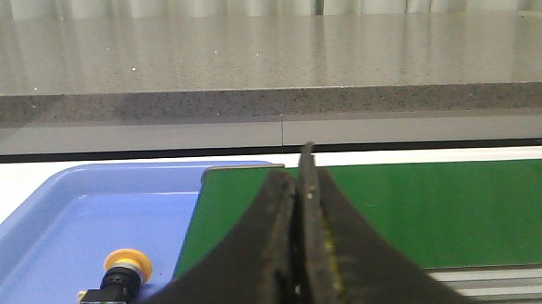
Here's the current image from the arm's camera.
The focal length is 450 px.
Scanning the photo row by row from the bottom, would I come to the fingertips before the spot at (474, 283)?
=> No.
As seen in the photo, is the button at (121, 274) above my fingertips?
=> No.
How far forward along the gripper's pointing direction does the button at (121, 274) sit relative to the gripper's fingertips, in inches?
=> 7.3 in in the pointing direction.
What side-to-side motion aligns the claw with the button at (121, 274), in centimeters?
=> 13.1 cm to the left, roughly.
